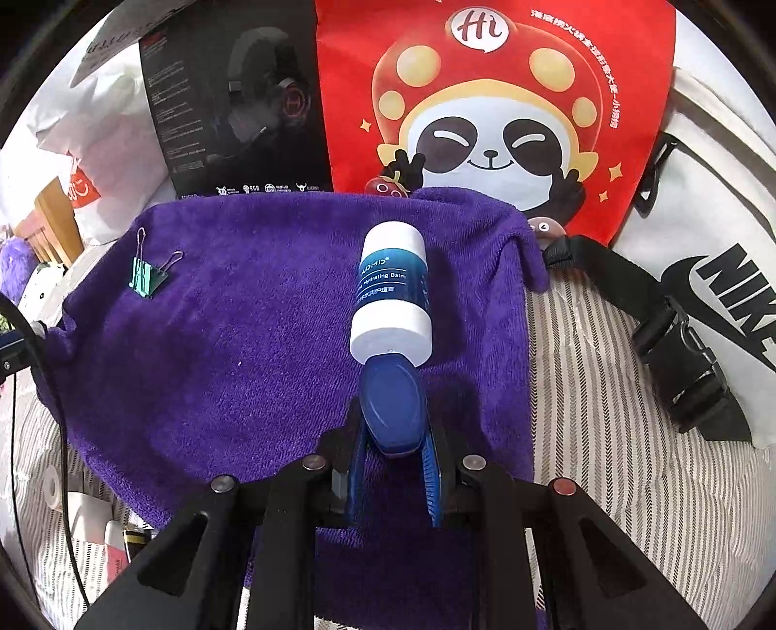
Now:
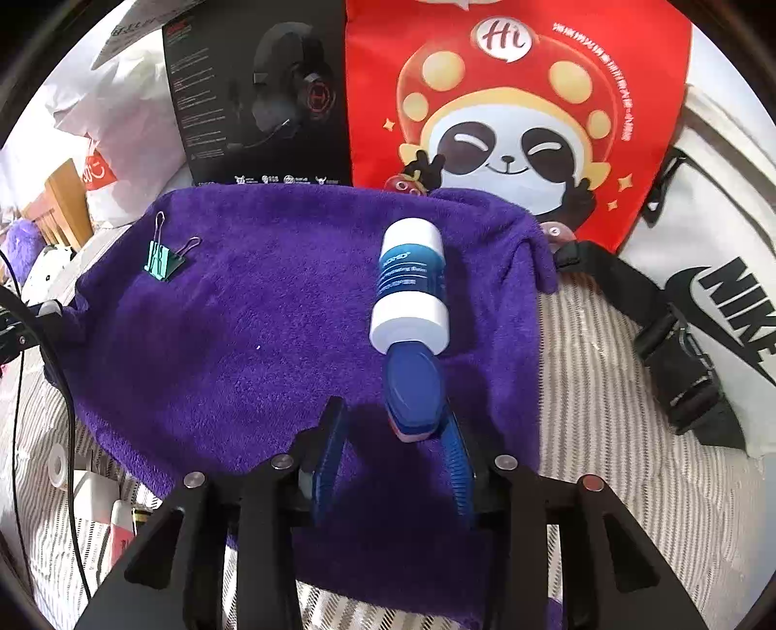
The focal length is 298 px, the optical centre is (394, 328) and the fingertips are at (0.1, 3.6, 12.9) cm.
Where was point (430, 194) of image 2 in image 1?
[412, 195]
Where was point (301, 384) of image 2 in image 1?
[283, 400]
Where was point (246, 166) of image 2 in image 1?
[227, 176]
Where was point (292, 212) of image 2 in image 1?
[272, 220]
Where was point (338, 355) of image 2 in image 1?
[320, 369]
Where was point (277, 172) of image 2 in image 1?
[257, 181]
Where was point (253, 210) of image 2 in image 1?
[234, 221]
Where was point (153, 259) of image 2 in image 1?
[136, 275]
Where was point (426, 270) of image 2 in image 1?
[406, 276]
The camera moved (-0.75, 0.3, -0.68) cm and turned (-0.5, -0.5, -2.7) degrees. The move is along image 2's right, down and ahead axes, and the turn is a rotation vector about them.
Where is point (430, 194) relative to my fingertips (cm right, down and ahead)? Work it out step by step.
Same point in image 1: (412, 195)
Lens distortion: small
Corrected for the turn = (412, 195) rotated by (0.5, 0.5, 2.7) degrees = (421, 193)
Parallax in x = 421 - 430 = -9 px, too small to triangulate
Depth by eye ≈ 19.2 cm
Right of the camera ≈ 2.5 cm
Down from the camera ≈ -9.3 cm
From the fingertips = (right, down, depth) - fingertips = (2.5, -9.3, 19.2) - (0.1, 3.6, 12.9) = (2.4, -12.9, 6.3) cm
Would the fingertips close on that exact spot? no
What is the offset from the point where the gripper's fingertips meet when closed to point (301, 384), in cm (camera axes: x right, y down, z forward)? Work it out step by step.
Same point in image 1: (283, 400)
Lens distortion: too large to triangulate
Depth by eye ≈ 13.9 cm
Right of the camera ≈ -4.5 cm
Down from the camera ≈ 2.7 cm
From the fingertips = (right, down, depth) - fingertips = (-4.5, 2.7, 13.9) - (0.1, 3.6, 12.9) = (-4.6, -0.9, 1.0) cm
Would the fingertips close on that exact spot? maybe
